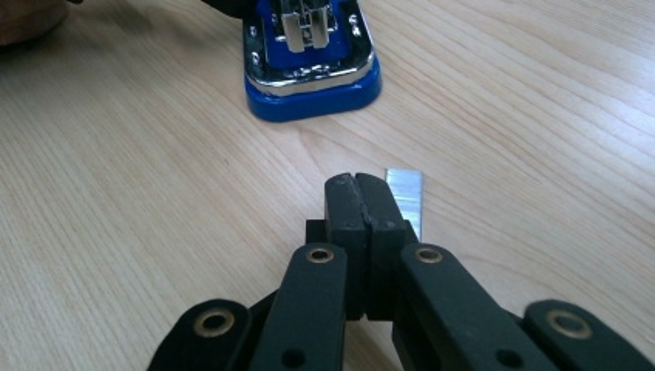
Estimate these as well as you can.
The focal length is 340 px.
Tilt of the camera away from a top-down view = 29°
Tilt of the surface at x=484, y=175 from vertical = 90°
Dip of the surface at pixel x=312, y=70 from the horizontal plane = 6°
